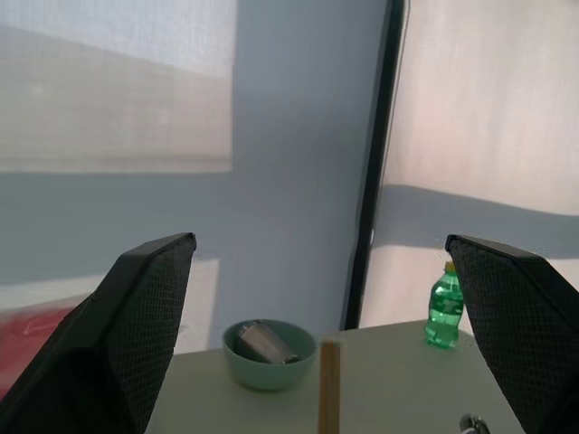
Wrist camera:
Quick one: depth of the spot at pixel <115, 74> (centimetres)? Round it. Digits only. 61
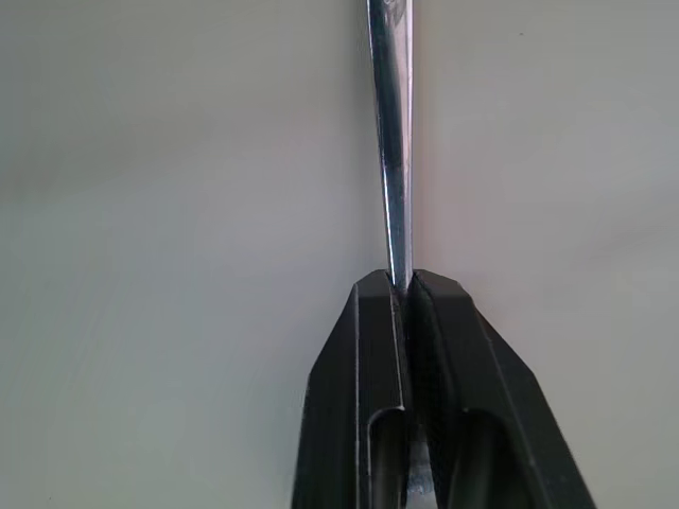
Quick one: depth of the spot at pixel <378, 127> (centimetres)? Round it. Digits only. 9
